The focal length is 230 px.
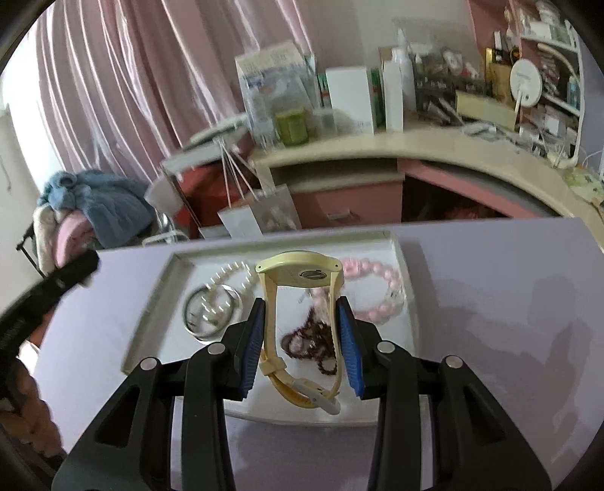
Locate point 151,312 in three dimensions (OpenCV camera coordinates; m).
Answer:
(-0.192, 0.085, 0.245)

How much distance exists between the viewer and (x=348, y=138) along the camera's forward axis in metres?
0.560

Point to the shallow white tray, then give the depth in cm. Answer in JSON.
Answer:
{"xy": [159, 286], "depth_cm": 26.7}

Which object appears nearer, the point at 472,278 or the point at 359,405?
the point at 359,405

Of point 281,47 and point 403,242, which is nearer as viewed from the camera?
point 403,242

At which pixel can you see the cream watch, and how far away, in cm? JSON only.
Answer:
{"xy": [302, 270], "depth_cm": 12.8}

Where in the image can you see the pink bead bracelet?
(378, 290)

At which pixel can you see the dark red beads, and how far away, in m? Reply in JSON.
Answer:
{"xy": [313, 340], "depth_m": 0.193}

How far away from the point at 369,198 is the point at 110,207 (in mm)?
1034

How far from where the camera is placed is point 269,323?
0.394 ft

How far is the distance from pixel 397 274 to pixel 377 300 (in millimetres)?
34

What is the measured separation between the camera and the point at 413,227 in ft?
0.885

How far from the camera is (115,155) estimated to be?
0.888 meters

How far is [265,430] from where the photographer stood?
14.6 cm

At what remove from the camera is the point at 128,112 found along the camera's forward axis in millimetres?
699

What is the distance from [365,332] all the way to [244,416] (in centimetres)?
13.4

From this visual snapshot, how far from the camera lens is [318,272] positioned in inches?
5.02

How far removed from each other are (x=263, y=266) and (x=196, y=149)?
1.708 ft

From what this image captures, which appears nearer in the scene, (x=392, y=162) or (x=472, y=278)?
(x=472, y=278)

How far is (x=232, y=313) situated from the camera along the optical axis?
239 millimetres

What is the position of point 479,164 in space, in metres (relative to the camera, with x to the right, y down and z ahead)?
(0.390, -0.177, 0.379)
